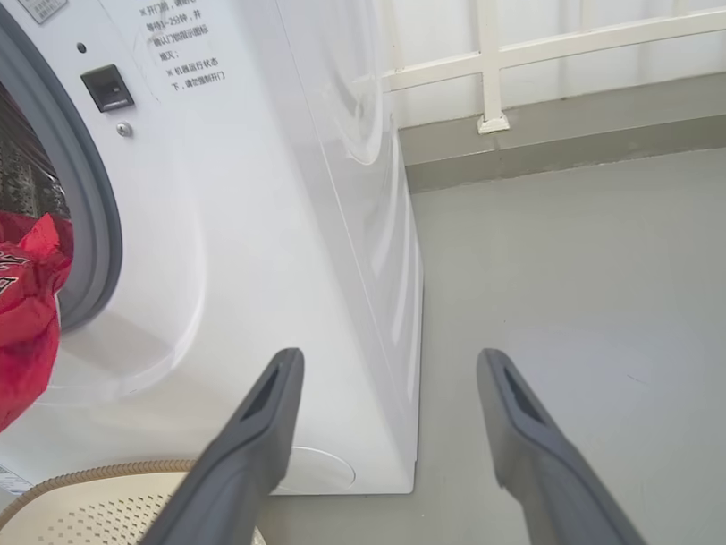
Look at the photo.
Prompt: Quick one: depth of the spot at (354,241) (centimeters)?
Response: Estimated at 32.2 cm.

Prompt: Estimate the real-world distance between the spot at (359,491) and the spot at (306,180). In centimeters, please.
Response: My estimate is 34.8 cm.

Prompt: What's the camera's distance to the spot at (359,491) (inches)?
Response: The camera is 17.7 in from the spot at (359,491).

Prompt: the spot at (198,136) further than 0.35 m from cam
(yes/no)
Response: no

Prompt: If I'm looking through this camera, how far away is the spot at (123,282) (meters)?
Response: 0.327 m, roughly.

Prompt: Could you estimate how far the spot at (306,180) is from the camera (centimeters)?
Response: 24.2 cm or so.

